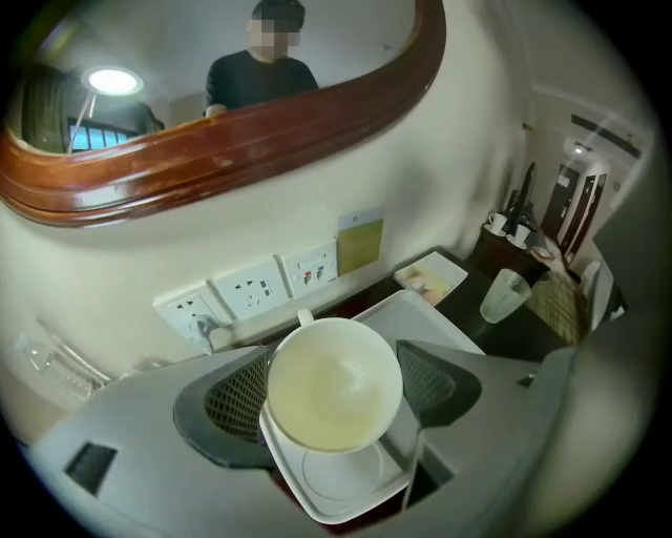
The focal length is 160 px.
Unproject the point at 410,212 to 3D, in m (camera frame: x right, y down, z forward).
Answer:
(0.168, -0.113, 0.310)

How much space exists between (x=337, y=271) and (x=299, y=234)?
10.8 centimetres

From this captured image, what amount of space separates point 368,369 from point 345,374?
1.6cm

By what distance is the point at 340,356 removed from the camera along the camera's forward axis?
98 mm

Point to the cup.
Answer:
(330, 405)

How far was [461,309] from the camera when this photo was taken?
281 mm

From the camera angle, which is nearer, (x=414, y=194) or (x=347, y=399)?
(x=347, y=399)

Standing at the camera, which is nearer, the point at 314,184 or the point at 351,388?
the point at 351,388

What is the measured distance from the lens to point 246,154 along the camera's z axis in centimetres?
11.3

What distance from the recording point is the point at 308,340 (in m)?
0.096

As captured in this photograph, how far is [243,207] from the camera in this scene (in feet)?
0.518

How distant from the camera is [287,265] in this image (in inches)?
8.75

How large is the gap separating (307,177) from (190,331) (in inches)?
10.84

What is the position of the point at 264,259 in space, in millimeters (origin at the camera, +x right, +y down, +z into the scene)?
(-90, -9, 203)

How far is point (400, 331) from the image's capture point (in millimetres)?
249

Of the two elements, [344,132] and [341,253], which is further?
[341,253]

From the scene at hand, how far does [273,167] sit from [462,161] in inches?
19.48

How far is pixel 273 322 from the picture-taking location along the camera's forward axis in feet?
0.903
